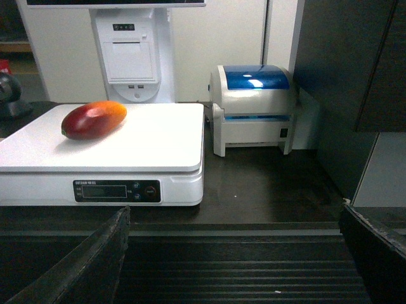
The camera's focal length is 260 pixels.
Question: How broad is the mango located at (94, 120)?
Answer: 6.0 cm

Question: Quick question, how long is the mango located at (94, 120)?
Answer: 11.4 cm

